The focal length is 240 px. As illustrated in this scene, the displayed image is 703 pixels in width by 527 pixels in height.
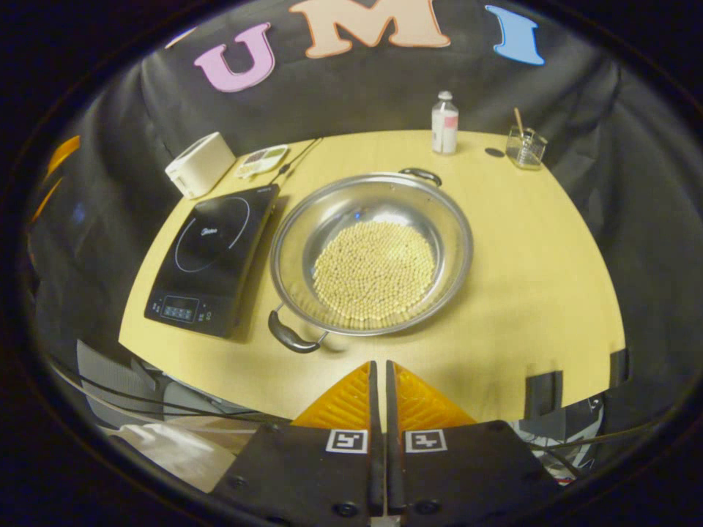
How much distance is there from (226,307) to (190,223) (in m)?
0.305

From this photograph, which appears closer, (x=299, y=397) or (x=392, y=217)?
(x=299, y=397)

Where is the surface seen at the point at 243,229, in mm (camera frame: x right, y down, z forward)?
(-205, -73, 406)

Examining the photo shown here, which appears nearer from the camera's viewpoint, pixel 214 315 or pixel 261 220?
pixel 214 315

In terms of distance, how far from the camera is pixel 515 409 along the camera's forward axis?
0.185 metres

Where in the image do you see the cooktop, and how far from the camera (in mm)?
(213, 260), 378 mm

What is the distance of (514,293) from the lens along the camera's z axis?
10.83 inches

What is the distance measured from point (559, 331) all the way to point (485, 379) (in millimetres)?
141

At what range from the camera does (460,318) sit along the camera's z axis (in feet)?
0.912

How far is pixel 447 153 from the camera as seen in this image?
0.480 meters

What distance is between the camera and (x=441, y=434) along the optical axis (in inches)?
2.21

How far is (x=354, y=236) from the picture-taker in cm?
38.9

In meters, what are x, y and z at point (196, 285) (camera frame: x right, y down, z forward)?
(-0.280, 0.042, 0.352)

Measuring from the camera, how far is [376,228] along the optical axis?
1.269 feet

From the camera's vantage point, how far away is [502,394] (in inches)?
8.04

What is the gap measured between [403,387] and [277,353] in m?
0.258

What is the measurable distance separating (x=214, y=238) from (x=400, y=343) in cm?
40.0

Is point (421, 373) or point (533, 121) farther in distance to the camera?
point (533, 121)
